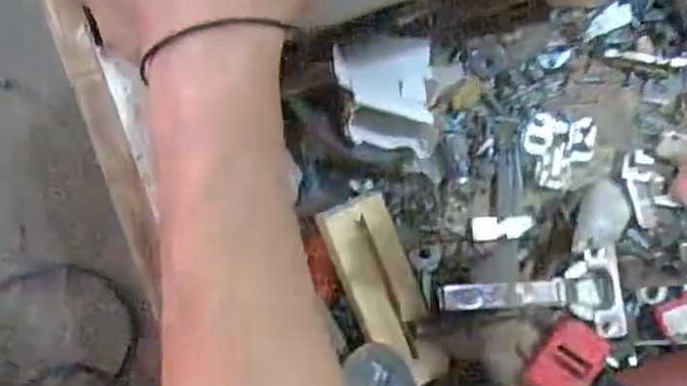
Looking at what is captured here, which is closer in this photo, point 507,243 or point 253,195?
point 253,195

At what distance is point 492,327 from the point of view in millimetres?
470

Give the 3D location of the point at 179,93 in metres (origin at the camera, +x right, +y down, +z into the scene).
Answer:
(-0.054, -0.033, 0.223)

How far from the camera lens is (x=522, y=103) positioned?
489mm

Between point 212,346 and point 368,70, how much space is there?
0.806 feet

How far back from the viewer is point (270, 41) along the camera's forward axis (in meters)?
0.224

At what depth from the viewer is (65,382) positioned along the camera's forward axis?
0.551m

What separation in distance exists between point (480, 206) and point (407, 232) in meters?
0.056

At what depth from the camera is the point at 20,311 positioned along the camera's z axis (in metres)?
0.520

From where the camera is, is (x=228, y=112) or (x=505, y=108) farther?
(x=505, y=108)

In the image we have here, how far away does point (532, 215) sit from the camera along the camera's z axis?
19.55 inches

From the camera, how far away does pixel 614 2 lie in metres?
0.476

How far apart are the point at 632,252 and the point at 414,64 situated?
0.193 m

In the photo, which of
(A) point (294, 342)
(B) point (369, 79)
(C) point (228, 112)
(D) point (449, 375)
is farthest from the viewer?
(D) point (449, 375)

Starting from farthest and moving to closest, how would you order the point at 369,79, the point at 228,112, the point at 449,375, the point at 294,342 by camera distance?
the point at 449,375
the point at 369,79
the point at 294,342
the point at 228,112

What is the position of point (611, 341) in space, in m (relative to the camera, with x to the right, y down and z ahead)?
(0.175, 0.097, 0.469)

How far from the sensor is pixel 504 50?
481 millimetres

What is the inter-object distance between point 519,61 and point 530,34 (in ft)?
0.063

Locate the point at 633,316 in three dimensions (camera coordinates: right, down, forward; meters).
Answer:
(0.191, 0.081, 0.473)

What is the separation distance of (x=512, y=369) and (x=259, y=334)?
0.280 meters

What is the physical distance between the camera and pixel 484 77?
0.484 m

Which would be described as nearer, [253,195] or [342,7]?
[253,195]

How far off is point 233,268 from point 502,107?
31.0 cm
